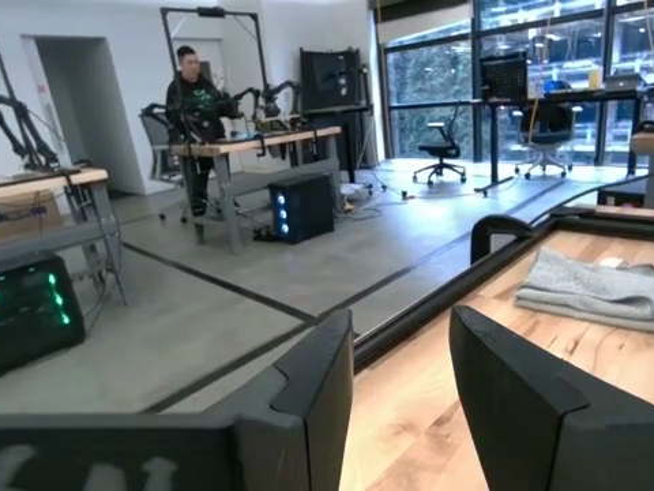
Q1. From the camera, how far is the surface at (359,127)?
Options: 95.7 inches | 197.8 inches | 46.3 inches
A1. 197.8 inches

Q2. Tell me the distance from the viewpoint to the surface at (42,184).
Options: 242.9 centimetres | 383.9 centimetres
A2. 242.9 centimetres

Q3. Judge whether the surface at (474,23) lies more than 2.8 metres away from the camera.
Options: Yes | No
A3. Yes

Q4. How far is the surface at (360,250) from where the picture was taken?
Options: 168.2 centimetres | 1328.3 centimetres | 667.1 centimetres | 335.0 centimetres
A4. 335.0 centimetres

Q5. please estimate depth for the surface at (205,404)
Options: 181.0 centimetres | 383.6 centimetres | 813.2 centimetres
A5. 181.0 centimetres

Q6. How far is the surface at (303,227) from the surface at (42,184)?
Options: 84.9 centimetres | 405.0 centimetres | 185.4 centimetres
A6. 185.4 centimetres

